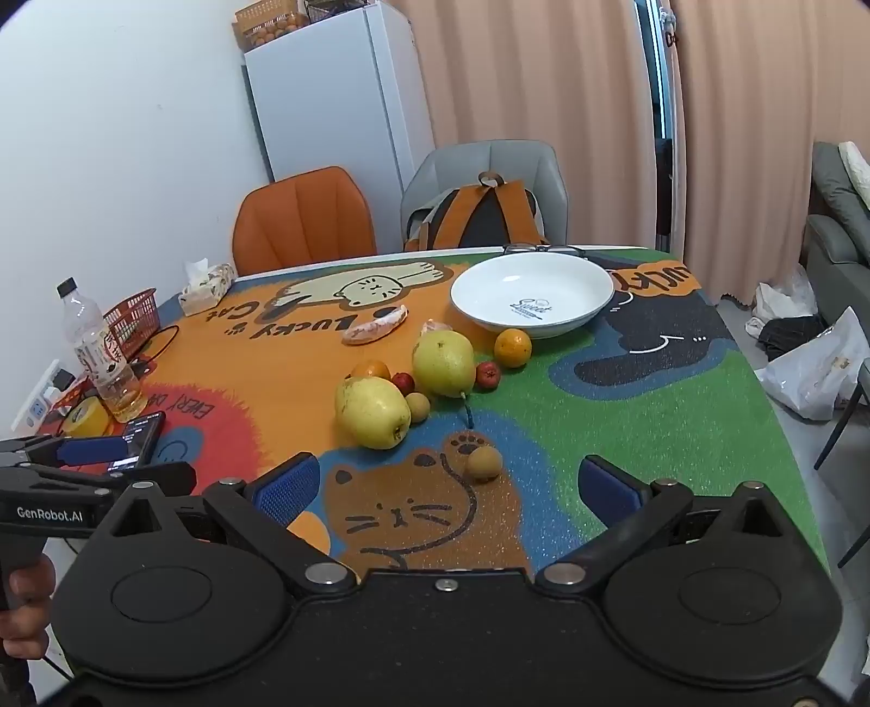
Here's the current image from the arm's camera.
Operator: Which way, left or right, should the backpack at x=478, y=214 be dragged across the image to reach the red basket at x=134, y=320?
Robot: left
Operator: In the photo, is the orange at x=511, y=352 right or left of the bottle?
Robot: right
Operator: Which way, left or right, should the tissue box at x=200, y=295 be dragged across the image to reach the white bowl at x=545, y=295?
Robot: right
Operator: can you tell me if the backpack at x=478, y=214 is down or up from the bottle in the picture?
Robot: up
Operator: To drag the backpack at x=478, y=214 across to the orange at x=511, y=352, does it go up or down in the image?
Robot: down
